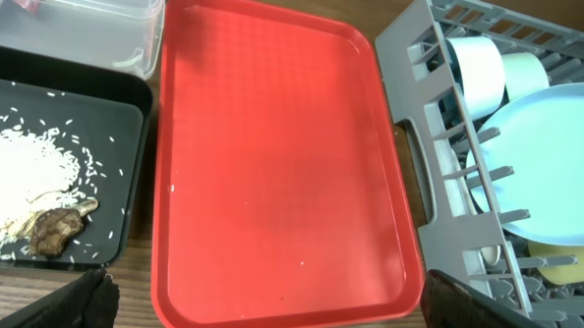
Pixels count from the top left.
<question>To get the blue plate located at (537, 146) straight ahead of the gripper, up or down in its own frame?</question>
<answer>down</answer>
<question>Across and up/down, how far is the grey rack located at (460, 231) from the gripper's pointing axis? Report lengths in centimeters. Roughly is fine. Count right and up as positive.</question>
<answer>(22, -14)</answer>
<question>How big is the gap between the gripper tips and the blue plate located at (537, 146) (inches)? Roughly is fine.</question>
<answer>18</answer>
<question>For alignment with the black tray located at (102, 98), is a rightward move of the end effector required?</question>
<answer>no</answer>
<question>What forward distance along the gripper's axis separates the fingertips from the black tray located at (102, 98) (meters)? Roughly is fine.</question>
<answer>0.26</answer>
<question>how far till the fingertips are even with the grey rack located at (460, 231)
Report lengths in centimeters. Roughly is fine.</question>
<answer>22</answer>
